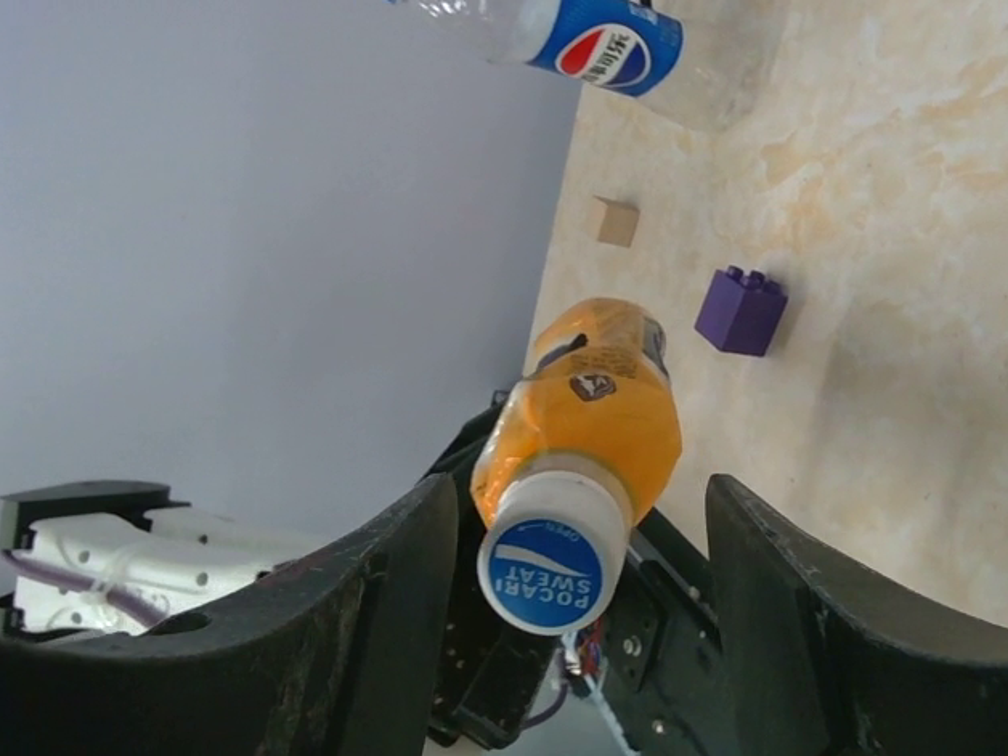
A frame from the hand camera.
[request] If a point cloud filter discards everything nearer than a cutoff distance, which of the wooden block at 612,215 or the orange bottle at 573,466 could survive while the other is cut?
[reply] the wooden block
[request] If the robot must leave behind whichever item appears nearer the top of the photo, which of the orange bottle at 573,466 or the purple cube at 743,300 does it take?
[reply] the orange bottle
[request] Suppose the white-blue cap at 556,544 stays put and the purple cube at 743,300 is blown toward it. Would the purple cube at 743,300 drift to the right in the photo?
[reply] no
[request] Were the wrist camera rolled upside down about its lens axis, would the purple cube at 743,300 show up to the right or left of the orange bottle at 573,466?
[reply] left
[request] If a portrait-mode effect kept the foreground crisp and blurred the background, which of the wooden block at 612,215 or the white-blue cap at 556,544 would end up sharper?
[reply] the white-blue cap
